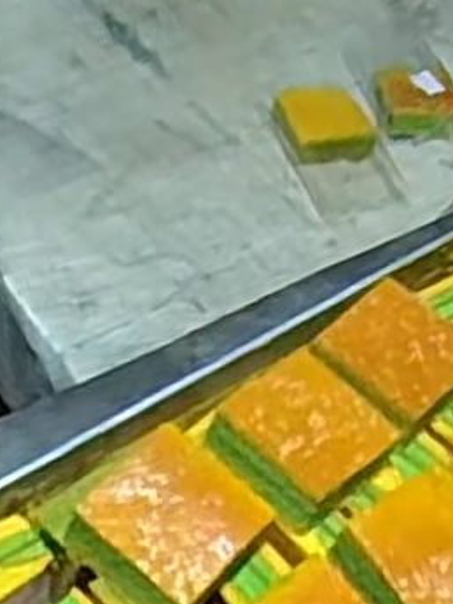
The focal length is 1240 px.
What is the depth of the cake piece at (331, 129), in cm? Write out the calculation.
Endpoints: (277, 125), (374, 125)
Physical span: about 8.9 cm
Apparent span = 374 - 277 = 97 px
Depth = focal length * physical span / apparent span = 1240 * 8.9 / 97 = 113.8 cm
